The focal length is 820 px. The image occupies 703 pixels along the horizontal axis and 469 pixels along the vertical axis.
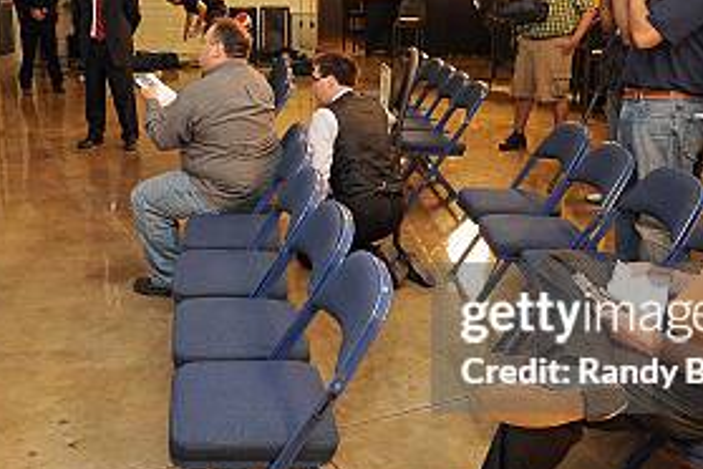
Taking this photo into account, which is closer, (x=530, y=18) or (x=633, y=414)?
(x=633, y=414)

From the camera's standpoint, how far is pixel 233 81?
10.7 ft

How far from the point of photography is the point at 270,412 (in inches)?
75.7

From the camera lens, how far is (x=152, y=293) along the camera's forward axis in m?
3.67

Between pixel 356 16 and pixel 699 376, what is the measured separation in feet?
49.4

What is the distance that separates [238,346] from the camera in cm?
223

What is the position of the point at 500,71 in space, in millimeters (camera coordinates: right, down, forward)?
(2233, -2487, 12443)

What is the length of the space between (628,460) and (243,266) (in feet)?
4.36

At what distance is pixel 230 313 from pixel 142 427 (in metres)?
0.56

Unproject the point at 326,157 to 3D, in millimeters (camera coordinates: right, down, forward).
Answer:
(-106, -311, 3254)

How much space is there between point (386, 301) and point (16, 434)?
147cm

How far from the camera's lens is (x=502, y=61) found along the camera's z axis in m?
13.2

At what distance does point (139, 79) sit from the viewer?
12.1 feet

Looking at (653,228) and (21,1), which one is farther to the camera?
(21,1)

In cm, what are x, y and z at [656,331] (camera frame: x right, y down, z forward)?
(69, 21, 194)

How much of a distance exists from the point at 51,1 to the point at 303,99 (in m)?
3.37

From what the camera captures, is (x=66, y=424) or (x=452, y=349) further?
(x=452, y=349)

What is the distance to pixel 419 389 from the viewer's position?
3011 mm

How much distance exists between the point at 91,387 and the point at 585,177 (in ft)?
6.88

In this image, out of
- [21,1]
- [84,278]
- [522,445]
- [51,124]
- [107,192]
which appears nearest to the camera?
[522,445]

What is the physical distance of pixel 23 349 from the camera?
3155 millimetres

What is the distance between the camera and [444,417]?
2.83 m

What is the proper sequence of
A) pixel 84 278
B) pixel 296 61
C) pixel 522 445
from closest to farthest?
pixel 522 445
pixel 84 278
pixel 296 61
